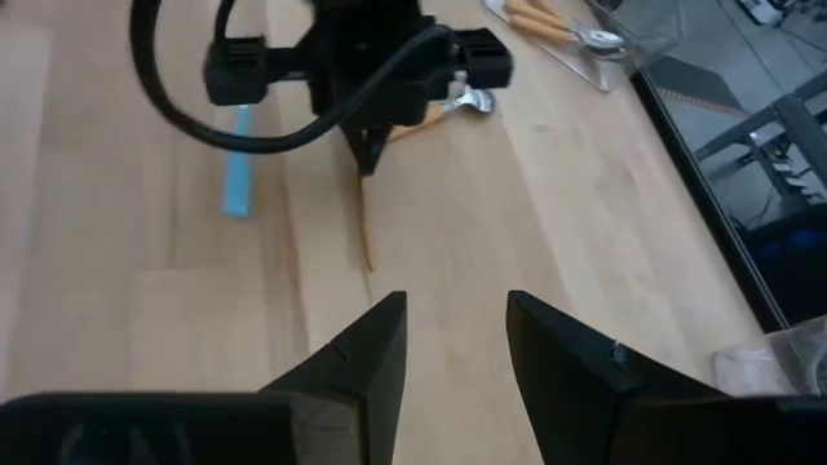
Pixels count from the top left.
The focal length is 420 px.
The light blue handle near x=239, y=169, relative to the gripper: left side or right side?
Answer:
left
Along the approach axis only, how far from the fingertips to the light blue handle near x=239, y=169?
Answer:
18.4 cm
